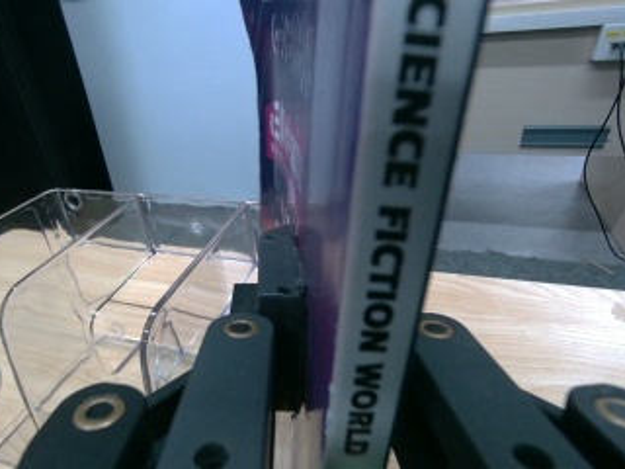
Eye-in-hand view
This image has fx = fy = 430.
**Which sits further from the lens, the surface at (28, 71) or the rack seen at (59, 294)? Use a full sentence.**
Seen from the camera, of the rack seen at (59, 294) and the surface at (28, 71) the further one is the surface at (28, 71).

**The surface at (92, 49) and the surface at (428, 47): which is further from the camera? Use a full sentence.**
Of the surface at (92, 49) and the surface at (428, 47), the more distant from the viewpoint is the surface at (92, 49).

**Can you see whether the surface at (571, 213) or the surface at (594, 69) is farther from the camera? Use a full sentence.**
Checking the surface at (571, 213) against the surface at (594, 69), the farther from the camera turns out to be the surface at (571, 213).

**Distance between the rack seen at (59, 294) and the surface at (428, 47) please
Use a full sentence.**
A string stretched from the rack seen at (59, 294) to the surface at (428, 47) would measure 0.25 meters.

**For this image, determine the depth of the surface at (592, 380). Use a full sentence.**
The depth of the surface at (592, 380) is 0.30 meters.

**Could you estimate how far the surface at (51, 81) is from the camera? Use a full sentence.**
The estimated depth of the surface at (51, 81) from the camera is 1.37 meters.

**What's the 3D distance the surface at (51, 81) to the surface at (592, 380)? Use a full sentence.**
The straight-line distance between the surface at (51, 81) and the surface at (592, 380) is 1.64 meters.

